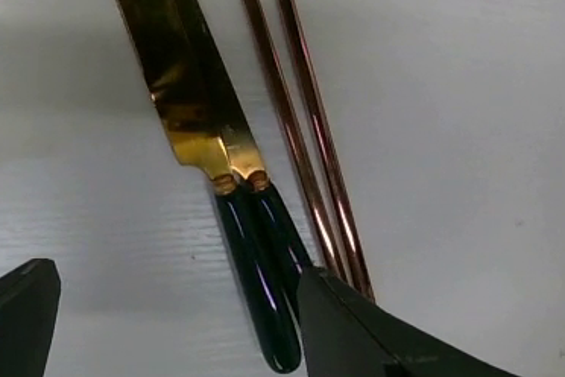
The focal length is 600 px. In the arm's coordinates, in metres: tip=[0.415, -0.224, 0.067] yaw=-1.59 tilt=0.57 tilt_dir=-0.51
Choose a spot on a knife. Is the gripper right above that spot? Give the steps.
Knife: pixel (186, 75)
Where the gripper would land: (135, 204)
Offset right in the picture ≈ 0.015 m
Offset up in the picture ≈ 0.041 m
Picture right, in the arm's axes = (cos(yaw), sin(yaw)) = (cos(-1.59), sin(-1.59)) = (-0.019, -1.000)
Picture up, in the arm's axes = (-sin(yaw), cos(yaw)) = (1.000, -0.019)
Move = offset right · picture right + offset up · picture up = 0.015 · (-0.019, -1.000) + 0.041 · (1.000, -0.019) = (0.041, -0.016) m
Goal = tip + move = (0.415, -0.224) + (0.041, -0.016) = (0.456, -0.240) m
Distance to move = √(0.041² + (-0.016)²) = 0.044 m
Lined up (within 0.02 m)? 0.044 ≥ 0.02, so no
